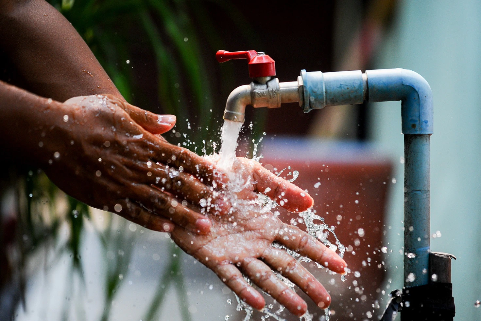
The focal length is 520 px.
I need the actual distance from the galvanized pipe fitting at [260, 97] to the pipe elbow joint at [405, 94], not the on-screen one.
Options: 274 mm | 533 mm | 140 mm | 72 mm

140 mm

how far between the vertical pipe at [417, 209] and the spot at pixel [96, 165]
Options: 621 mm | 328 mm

328 mm

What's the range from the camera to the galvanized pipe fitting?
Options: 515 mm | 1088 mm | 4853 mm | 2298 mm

515 mm

